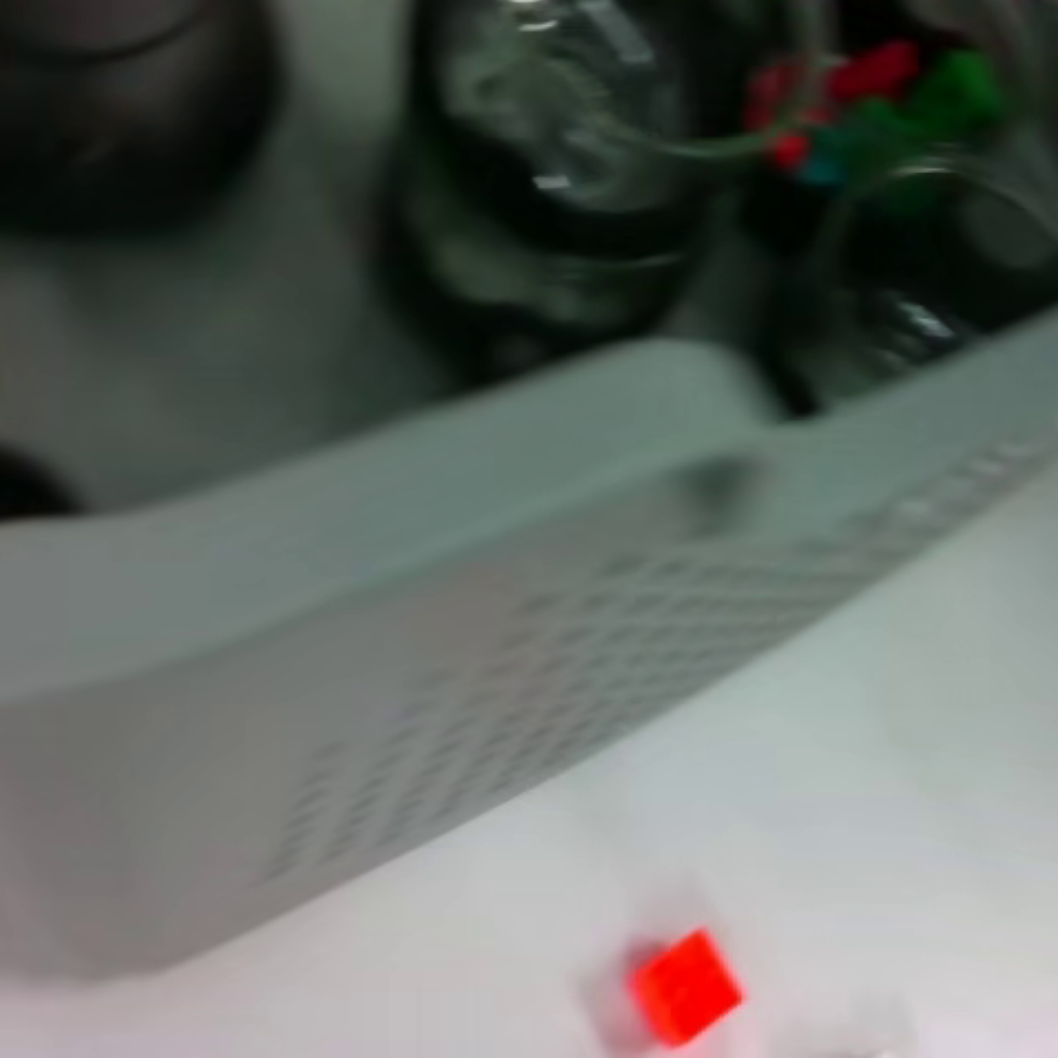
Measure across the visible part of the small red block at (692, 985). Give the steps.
Physical size ≈ 1.8 cm
Edges: (644, 1017), (724, 966)
Size in pixels = √((724 − 644)² + (1017 − 966)²) = 95 px
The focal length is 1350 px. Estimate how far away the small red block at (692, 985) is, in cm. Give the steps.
Depth = focal length × physical size / size in pixels = 1350 × 1.8 / 95 = 25.6 cm
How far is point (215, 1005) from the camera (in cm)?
23.9
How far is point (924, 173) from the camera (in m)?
0.306
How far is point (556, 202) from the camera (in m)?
0.250
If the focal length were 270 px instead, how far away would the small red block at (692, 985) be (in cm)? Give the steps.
Depth = focal length × physical size / size in pixels = 270 × 1.8 / 95 = 5.1 cm
